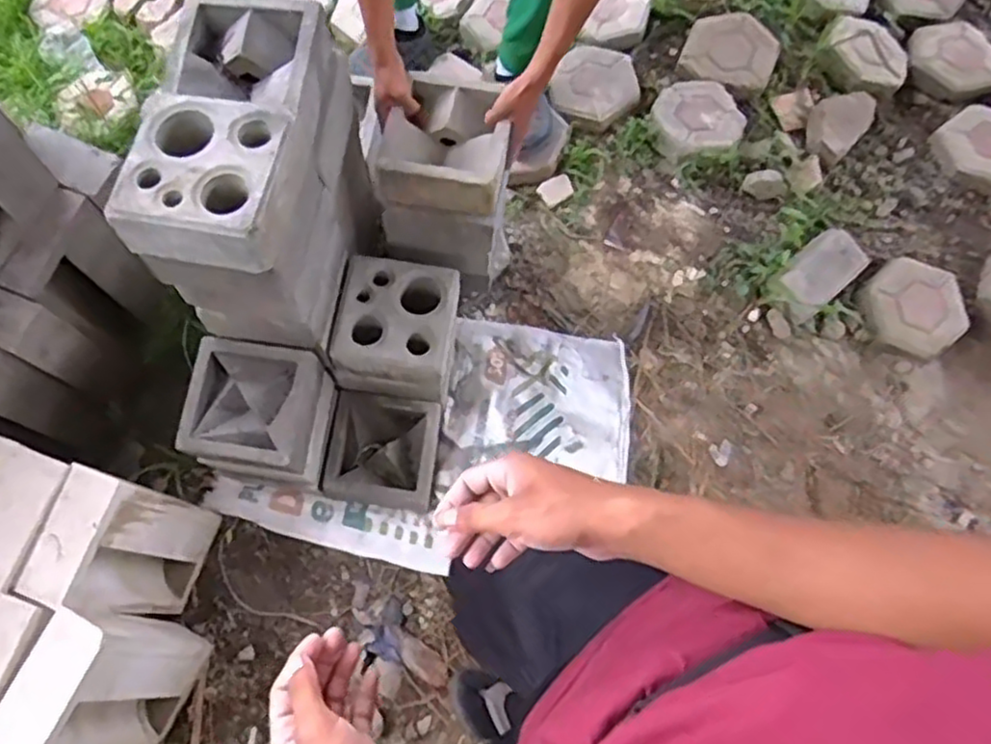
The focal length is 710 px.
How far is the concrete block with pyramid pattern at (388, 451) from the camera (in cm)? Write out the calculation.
Endpoints: (388, 396), (371, 505)
Real span ~ 21.8 cm
Span in the image = sqrt((388 - 371)**2 + (505 - 396)**2) = 110 px
Distance = focal length * real span / span in the image = 710 * 21.8 / 110 = 140.7 cm
